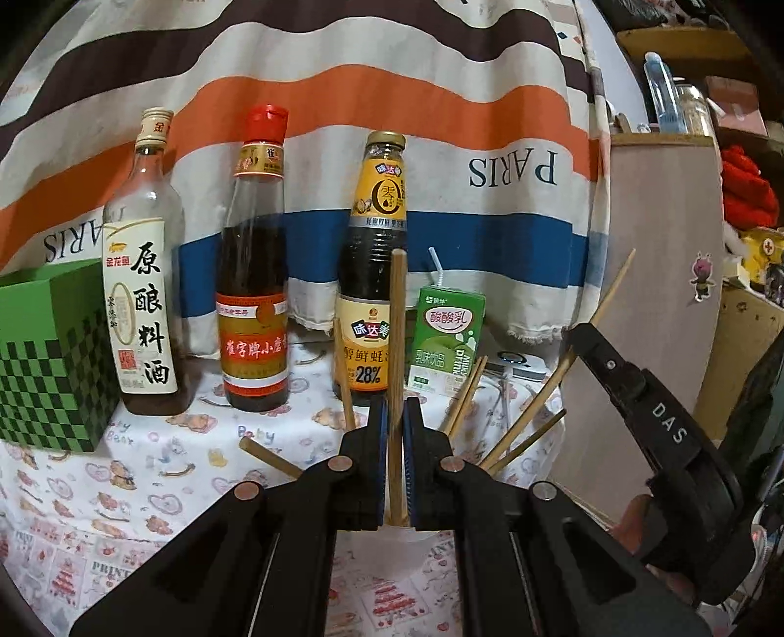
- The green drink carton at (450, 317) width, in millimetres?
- approx. 63 mm
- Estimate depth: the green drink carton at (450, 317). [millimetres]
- approx. 289 mm
